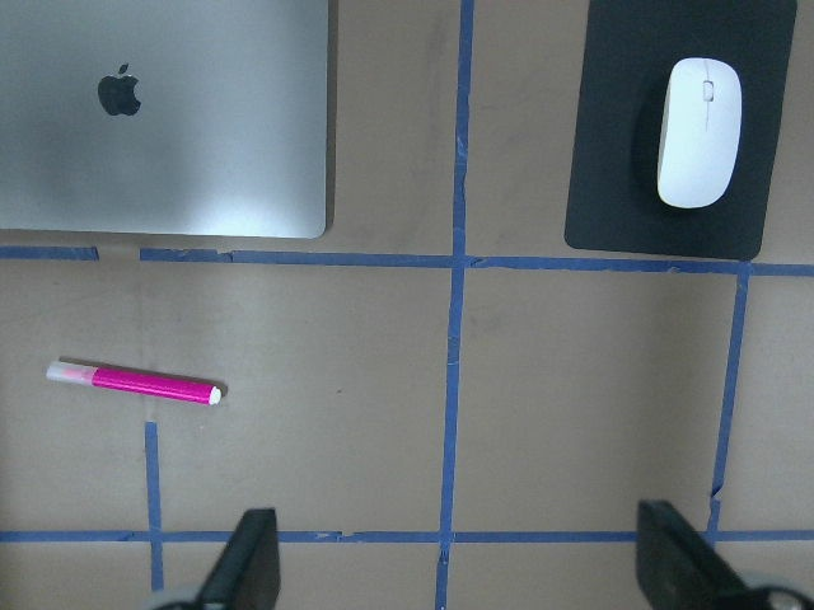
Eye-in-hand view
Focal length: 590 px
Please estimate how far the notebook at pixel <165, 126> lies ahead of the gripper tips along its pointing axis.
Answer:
Approx. 29.6cm.
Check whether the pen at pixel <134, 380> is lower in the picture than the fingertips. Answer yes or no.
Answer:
No.
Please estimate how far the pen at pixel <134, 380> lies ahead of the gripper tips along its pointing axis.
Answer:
Approx. 30.6cm.
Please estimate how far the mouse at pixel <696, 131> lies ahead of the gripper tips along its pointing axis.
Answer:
Approx. 30.7cm.
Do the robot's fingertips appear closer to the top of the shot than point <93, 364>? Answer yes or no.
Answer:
No.
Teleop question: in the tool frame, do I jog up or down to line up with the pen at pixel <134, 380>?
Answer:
Move the gripper down.
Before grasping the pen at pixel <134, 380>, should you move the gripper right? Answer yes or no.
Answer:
No
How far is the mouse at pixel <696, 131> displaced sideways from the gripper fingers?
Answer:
Maybe 20.4cm to the right.
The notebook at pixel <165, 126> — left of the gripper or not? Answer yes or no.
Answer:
Yes
